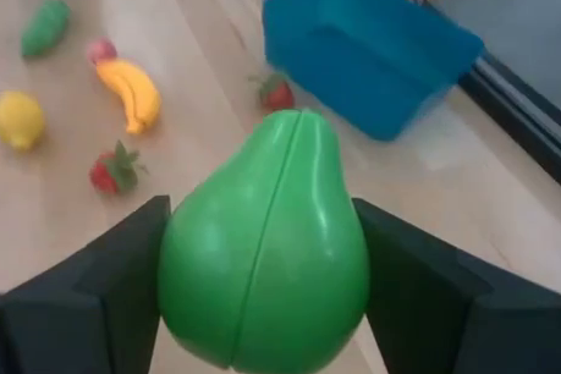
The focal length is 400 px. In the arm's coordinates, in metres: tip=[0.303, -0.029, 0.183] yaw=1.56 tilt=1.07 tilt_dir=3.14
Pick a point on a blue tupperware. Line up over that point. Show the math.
Blue tupperware: at (366, 48)
Spot straight below the gripper: (261, 223)
Offset right in the picture ≈ 0.153 m
Offset up in the picture ≈ 0.341 m
Picture right, in the arm's axes = (cos(yaw), sin(yaw)) = (cos(1.56), sin(1.56)) = (0.011, 1.000)
Picture up, in the arm's axes = (-sin(yaw), cos(yaw)) = (-1.000, 0.011)
Move = offset right · picture right + offset up · picture up = 0.153 · (0.011, 1.000) + 0.341 · (-1.000, 0.011) = (-0.339, 0.157) m
New position = tip + move = (0.303, -0.029) + (-0.339, 0.157) = (-0.036, 0.128) m
Length of the move = √((-0.339)² + 0.157²) = 0.374 m
Lined up before the move (within 0.02 m)? 0.374 ≥ 0.02, so no
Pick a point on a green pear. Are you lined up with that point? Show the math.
Green pear: at (263, 265)
Spot straight below the gripper: (261, 223)
Offset right in the picture ≈ -0.002 m
Offset up in the picture ≈ -0.023 m
Picture right, in the arm's axes = (cos(yaw), sin(yaw)) = (cos(1.56), sin(1.56)) = (0.011, 1.000)
Picture up, in the arm's axes = (-sin(yaw), cos(yaw)) = (-1.000, 0.011)
Move = offset right · picture right + offset up · picture up = -0.002 · (0.011, 1.000) + (-0.023) · (-1.000, 0.011) = (0.023, -0.002) m
New position = tip + move = (0.303, -0.029) + (0.023, -0.002) = (0.326, -0.031) m
Length of the move = √(0.023² + (-0.002)²) = 0.023 m
Lined up (within 0.02 m)? 0.023 ≥ 0.02, so no
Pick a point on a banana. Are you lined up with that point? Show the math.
Banana: at (127, 80)
Spot straight below the gripper: (261, 223)
Offset right in the picture ≈ -0.105 m
Offset up in the picture ≈ 0.247 m
Picture right, in the arm's axes = (cos(yaw), sin(yaw)) = (cos(1.56), sin(1.56)) = (0.011, 1.000)
Picture up, in the arm's axes = (-sin(yaw), cos(yaw)) = (-1.000, 0.011)
Move = offset right · picture right + offset up · picture up = -0.105 · (0.011, 1.000) + 0.247 · (-1.000, 0.011) = (-0.248, -0.102) m
New position = tip + move = (0.303, -0.029) + (-0.248, -0.102) = (0.055, -0.131) m
Length of the move = √((-0.248)² + (-0.102)²) = 0.268 m
Lined up (within 0.02 m)? 0.268 ≥ 0.02, so no
